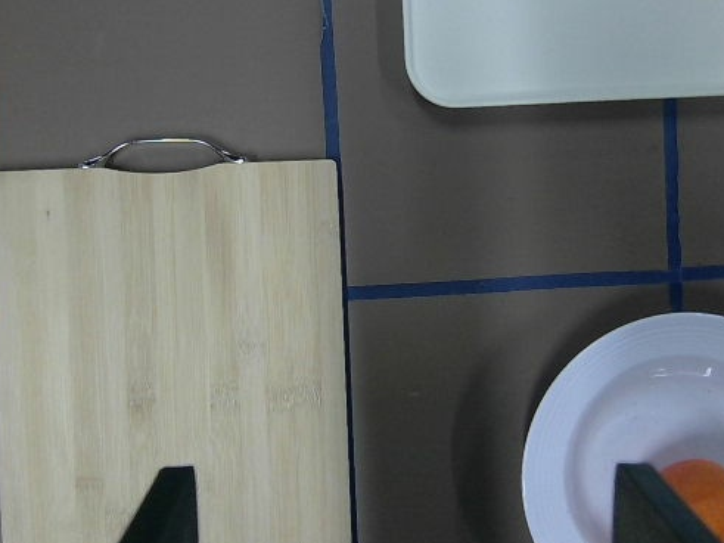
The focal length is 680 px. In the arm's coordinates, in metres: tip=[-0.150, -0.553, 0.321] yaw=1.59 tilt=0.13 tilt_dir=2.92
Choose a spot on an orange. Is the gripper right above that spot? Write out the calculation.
Orange: pixel (701, 481)
Where the gripper would land: (353, 325)
Offset right in the image ≈ 0.225 m
Offset up in the image ≈ -0.103 m
Image right, in the arm's axes = (cos(yaw), sin(yaw)) = (cos(1.59), sin(1.59)) = (-0.019, 1.000)
Image up, in the arm's axes = (-sin(yaw), cos(yaw)) = (-1.000, -0.019)
Move = offset right × image right + offset up × image up = 0.225 × (-0.019, 1.000) + (-0.103) × (-1.000, -0.019) = (0.099, 0.227) m
New position = tip + move = (-0.150, -0.553) + (0.099, 0.227) = (-0.051, -0.326) m
Distance to move = √(0.099² + 0.227²) = 0.248 m
Lined up (within 0.02 m)? 0.248 ≥ 0.02, so no
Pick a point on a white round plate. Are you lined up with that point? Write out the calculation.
White round plate: pixel (671, 388)
Where the gripper would land: (353, 325)
Offset right in the image ≈ 0.223 m
Offset up in the image ≈ -0.049 m
Image right, in the arm's axes = (cos(yaw), sin(yaw)) = (cos(1.59), sin(1.59)) = (-0.019, 1.000)
Image up, in the arm's axes = (-sin(yaw), cos(yaw)) = (-1.000, -0.019)
Move = offset right × image right + offset up × image up = 0.223 × (-0.019, 1.000) + (-0.049) × (-1.000, -0.019) = (0.045, 0.224) m
New position = tip + move = (-0.150, -0.553) + (0.045, 0.224) = (-0.105, -0.329) m
Distance to move = √(0.045² + 0.224²) = 0.228 m
Lined up (within 0.02 m)? 0.228 ≥ 0.02, so no
